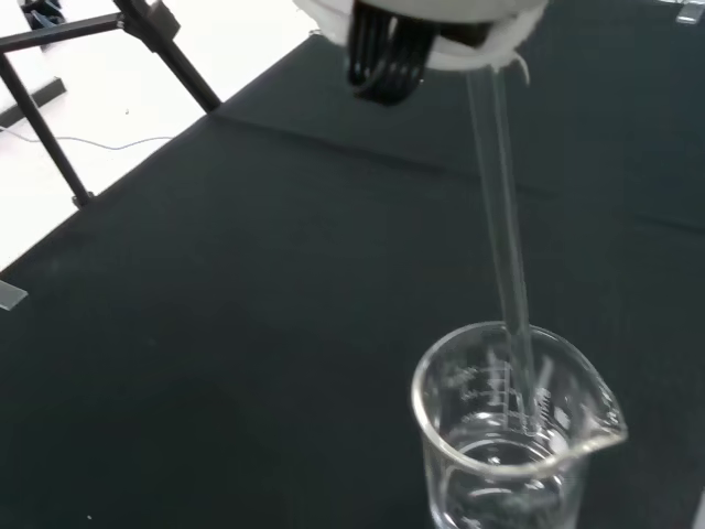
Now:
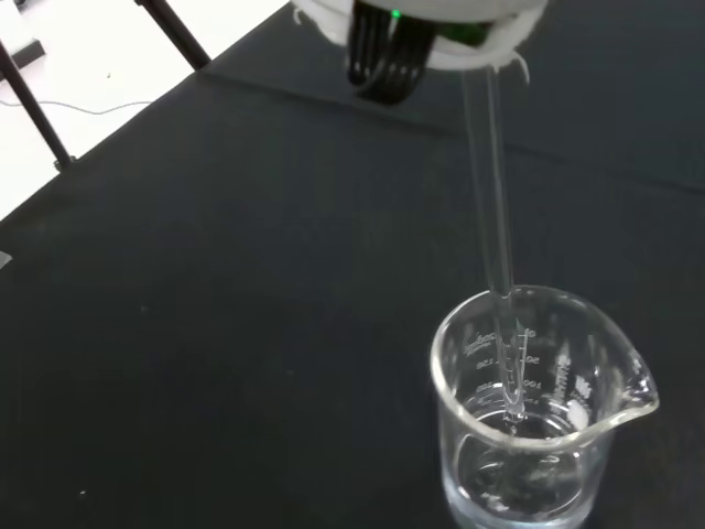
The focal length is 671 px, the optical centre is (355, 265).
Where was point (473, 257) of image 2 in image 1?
[466, 292]
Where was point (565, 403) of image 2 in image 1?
[546, 433]
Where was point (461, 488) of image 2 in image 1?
[445, 514]
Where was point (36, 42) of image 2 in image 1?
[58, 80]
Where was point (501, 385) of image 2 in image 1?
[486, 415]
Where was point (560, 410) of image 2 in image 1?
[542, 439]
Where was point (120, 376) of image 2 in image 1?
[128, 406]
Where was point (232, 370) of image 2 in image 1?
[235, 401]
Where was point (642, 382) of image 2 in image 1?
[611, 414]
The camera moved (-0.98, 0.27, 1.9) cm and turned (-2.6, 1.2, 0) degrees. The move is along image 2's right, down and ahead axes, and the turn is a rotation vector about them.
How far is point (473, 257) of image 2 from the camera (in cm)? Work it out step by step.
Match in image 1: (466, 292)
Lens distortion: small
With the camera's turn undone = (466, 292) rotated by (2.6, -1.2, 0) degrees = (452, 261)
Shift in x = 452 - 473 = -21 px
Pixels from centre = 452 - 355 = 97 px
Depth = (focal length × move right - pixels from centre × move ahead) / shift = (671 × (-0.98) - 97 × 1.9) / (-21) = (-657.58 - 184.3) / (-21) = -841.88 / (-21) = 40.1 cm
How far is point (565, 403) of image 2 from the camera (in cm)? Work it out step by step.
Match in image 1: (546, 433)
Lens distortion: small
With the camera's turn undone = (546, 433) rotated by (2.6, -1.2, 0) degrees = (529, 400)
Shift in x = 529 - 565 = -36 px
Pixels from centre = 529 - 355 = 174 px
Depth = (focal length × move right - pixels from centre × move ahead) / shift = (671 × (-0.98) - 174 × 1.9) / (-36) = (-657.58 - 330.6) / (-36) = -988.18 / (-36) = 27.4 cm
